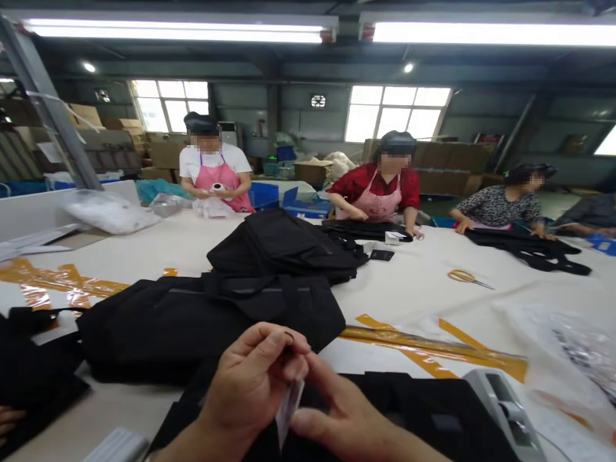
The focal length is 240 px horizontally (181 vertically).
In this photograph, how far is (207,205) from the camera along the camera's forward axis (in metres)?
1.685

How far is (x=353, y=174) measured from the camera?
147.5 centimetres

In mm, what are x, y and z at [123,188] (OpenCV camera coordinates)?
(-1169, -355, 1608)

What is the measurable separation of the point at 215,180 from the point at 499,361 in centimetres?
181.8

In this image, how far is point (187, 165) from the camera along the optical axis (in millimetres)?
1686

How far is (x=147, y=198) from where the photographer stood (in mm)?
3434

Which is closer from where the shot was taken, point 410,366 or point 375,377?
point 375,377

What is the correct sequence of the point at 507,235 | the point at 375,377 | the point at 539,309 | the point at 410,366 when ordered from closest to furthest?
the point at 375,377
the point at 410,366
the point at 539,309
the point at 507,235

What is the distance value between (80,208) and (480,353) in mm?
2036

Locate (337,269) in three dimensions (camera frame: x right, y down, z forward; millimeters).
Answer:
(108, 184, 857)

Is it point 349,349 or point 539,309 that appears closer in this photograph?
point 349,349

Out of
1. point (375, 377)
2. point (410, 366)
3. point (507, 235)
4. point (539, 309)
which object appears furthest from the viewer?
point (507, 235)

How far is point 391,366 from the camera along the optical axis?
59.1 centimetres

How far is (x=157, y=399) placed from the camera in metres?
0.463

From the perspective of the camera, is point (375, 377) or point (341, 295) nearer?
point (375, 377)

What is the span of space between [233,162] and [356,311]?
4.721 ft

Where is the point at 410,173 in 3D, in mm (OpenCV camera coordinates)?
(590, -429, 1400)

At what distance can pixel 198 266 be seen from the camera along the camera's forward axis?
3.477ft

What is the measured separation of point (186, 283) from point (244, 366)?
59.8cm

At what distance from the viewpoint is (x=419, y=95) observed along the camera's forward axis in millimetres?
7238

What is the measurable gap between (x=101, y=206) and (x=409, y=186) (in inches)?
70.15

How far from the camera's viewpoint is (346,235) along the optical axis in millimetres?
1338

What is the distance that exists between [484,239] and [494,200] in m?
0.571
